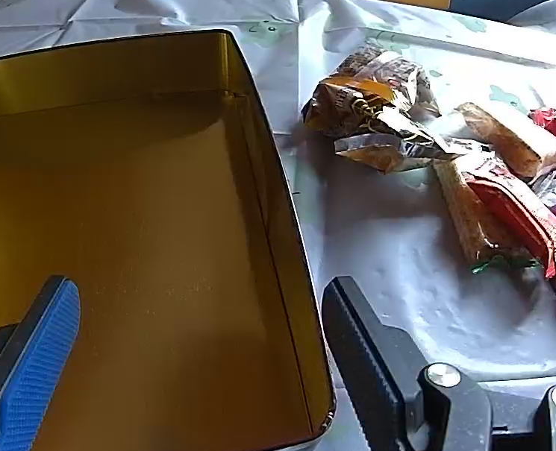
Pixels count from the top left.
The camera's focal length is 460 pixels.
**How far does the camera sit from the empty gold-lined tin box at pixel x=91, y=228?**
24.4 cm

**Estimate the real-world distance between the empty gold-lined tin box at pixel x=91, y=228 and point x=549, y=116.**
34.2 cm

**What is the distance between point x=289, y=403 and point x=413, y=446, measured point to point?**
12.6 cm

